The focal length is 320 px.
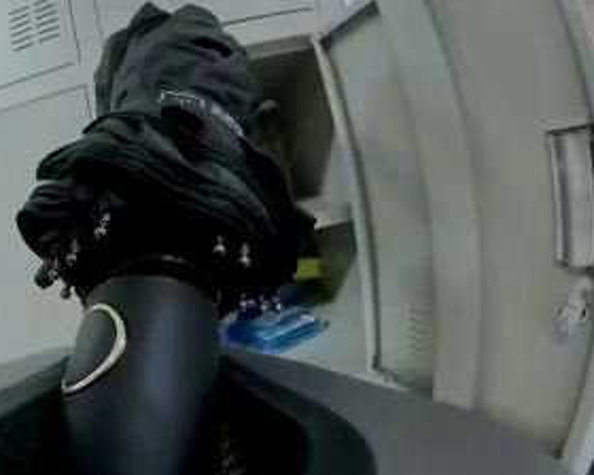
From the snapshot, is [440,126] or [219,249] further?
[440,126]

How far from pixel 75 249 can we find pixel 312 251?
2.130ft

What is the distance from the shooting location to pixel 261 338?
20.25 inches

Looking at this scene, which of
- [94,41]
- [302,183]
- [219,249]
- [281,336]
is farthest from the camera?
[302,183]

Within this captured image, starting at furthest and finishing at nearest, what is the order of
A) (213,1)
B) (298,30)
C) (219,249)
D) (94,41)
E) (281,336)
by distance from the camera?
1. (281,336)
2. (298,30)
3. (213,1)
4. (94,41)
5. (219,249)

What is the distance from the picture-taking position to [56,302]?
1.012 feet

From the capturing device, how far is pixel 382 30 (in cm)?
28.3

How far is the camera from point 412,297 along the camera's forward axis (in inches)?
14.52

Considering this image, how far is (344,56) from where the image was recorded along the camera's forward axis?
336 mm

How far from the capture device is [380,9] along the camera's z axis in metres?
0.270

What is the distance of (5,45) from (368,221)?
497mm

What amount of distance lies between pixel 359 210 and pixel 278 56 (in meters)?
0.212

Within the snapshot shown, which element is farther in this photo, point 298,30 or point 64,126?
point 298,30

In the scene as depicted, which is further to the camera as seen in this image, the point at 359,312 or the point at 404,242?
the point at 359,312

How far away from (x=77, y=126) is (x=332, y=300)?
0.558 metres

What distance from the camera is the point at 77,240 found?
76 mm

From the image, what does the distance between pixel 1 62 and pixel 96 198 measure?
1.248ft

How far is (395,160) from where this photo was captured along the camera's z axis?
13.13 inches

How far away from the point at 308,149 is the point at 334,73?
0.251 meters

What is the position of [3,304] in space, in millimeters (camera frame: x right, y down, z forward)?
(-349, 103, 287)

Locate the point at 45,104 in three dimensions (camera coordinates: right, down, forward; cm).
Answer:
(-27.6, -14.9, 26.4)

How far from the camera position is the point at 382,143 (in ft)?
1.113

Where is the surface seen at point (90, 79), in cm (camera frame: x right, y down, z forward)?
(-22.0, -17.8, 27.6)
